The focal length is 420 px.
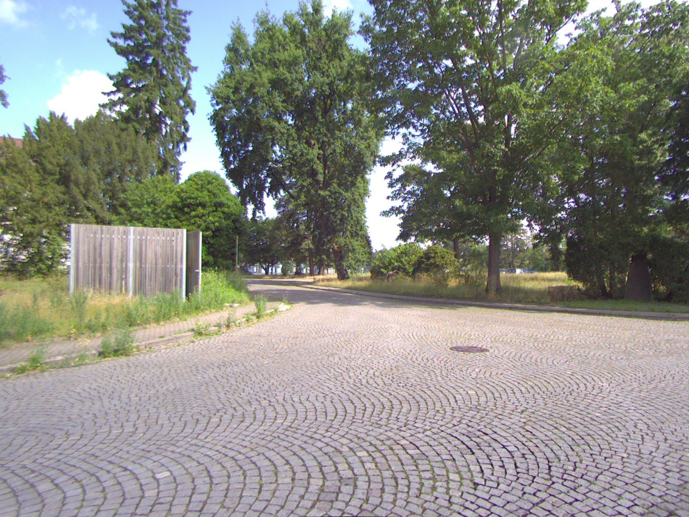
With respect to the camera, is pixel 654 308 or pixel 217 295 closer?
pixel 217 295

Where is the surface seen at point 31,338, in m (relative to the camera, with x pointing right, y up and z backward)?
(-6.37, -1.57, -8.75)

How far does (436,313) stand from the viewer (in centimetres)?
1430

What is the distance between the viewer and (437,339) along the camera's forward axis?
30.1 feet

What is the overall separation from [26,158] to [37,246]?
563cm

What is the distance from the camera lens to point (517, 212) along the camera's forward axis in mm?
19934

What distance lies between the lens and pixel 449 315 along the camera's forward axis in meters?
13.8

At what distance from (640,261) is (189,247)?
2194cm

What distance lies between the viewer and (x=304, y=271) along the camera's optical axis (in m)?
79.3

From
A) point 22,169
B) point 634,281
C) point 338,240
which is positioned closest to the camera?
point 634,281

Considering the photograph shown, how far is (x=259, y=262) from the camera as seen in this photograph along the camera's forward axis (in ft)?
260

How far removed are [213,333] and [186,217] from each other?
15079 millimetres

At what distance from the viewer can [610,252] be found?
2103 centimetres

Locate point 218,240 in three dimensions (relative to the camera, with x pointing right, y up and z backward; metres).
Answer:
(-7.20, 1.02, -24.53)

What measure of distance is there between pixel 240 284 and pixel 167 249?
677 centimetres

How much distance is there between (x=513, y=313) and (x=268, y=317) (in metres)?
8.48

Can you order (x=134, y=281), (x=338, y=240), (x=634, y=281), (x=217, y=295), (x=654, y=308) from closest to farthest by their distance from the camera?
(x=134, y=281) → (x=217, y=295) → (x=654, y=308) → (x=634, y=281) → (x=338, y=240)

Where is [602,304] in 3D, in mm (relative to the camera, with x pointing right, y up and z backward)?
(10831, -1854, -17559)

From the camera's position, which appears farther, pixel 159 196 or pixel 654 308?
pixel 159 196

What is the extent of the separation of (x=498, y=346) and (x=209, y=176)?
20579 mm

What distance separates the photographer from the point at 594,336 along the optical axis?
9.77 m

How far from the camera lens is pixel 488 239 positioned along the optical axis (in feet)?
66.2

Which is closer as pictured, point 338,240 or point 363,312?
point 363,312
